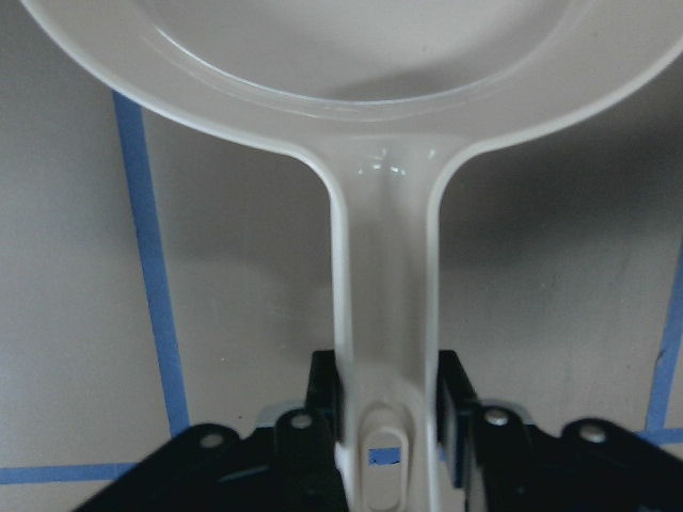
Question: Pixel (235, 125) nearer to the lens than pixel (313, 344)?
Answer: yes

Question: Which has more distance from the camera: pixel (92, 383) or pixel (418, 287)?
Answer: pixel (92, 383)

